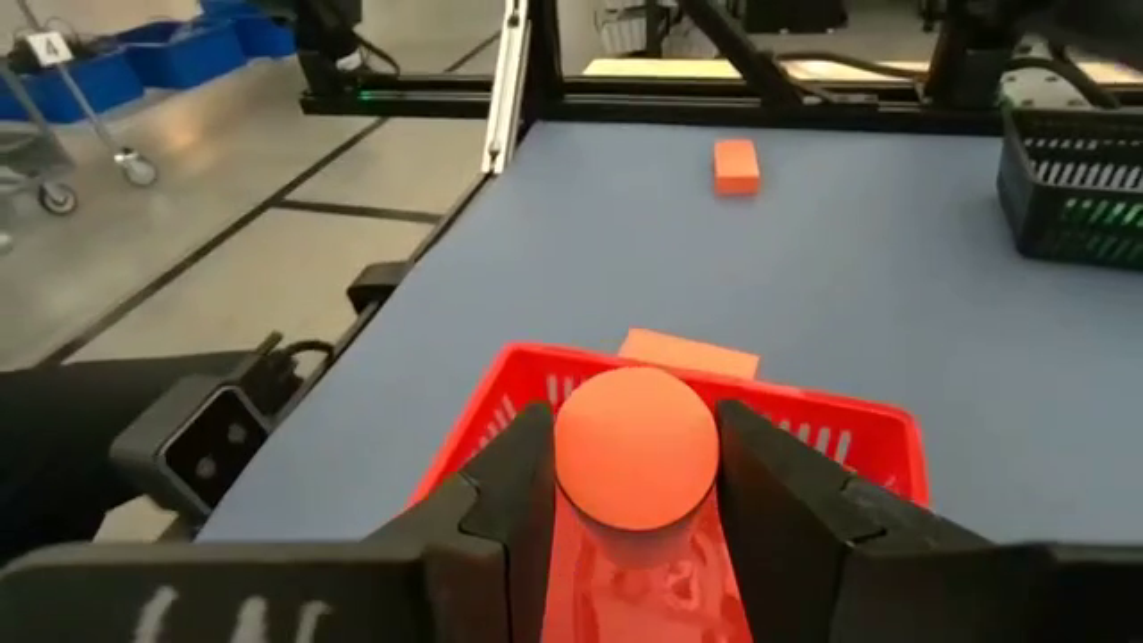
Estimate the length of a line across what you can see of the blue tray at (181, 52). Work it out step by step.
Physical size ≈ 48.3 cm
Edge pixels: (134, 68), (235, 31)
Size in the image = √((235 - 134)² + (68 - 31)²) = 108 px
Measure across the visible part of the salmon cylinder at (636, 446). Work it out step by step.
Physical size ≈ 3.4 cm
Edge pixels: (636, 367), (636, 567)
Size in the image = 567 - 367 = 200 px
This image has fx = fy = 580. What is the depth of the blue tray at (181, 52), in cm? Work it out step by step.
Depth = focal length × physical size / size in the image = 580 × 48.3 / 108 = 259.4 cm
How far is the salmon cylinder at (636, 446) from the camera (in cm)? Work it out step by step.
Depth = focal length × physical size / size in the image = 580 × 3.4 / 200 = 9.9 cm
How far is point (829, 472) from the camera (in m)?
0.074
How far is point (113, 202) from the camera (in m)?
2.259
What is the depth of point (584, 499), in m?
0.087
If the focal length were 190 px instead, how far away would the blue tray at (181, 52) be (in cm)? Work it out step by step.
Depth = focal length × physical size / size in the image = 190 × 48.3 / 108 = 85.0 cm
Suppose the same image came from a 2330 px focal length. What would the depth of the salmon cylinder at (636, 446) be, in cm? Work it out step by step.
Depth = focal length × physical size / size in the image = 2330 × 3.4 / 200 = 39.6 cm
